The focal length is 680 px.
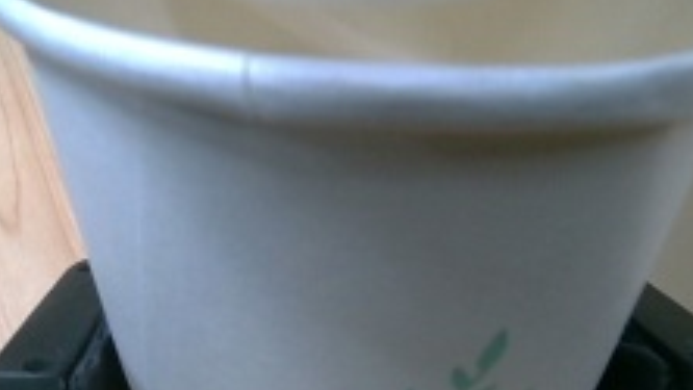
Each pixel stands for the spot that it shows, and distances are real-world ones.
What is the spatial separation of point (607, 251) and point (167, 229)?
33 mm

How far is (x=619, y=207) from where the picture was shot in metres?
0.049

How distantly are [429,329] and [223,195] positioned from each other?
0.061 ft

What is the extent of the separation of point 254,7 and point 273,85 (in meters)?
0.053

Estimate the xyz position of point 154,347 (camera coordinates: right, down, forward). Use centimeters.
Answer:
(-1.8, 1.4, 6.0)

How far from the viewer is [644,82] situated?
1.64 inches

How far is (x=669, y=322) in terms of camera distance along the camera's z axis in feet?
0.260

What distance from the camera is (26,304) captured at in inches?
6.18

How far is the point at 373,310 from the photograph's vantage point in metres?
0.050

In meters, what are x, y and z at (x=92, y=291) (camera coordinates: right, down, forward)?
(-0.032, 0.012, 0.083)

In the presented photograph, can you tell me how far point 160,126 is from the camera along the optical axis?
0.143ft

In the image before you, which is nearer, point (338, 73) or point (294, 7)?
point (338, 73)

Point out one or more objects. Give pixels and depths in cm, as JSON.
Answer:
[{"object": "upright daisy-print cup", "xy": [373, 322], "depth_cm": 5.0}]

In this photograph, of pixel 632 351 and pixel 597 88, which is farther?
pixel 632 351

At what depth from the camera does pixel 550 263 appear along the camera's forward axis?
5.0 cm

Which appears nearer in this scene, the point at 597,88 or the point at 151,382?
the point at 597,88

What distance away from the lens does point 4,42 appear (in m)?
0.229
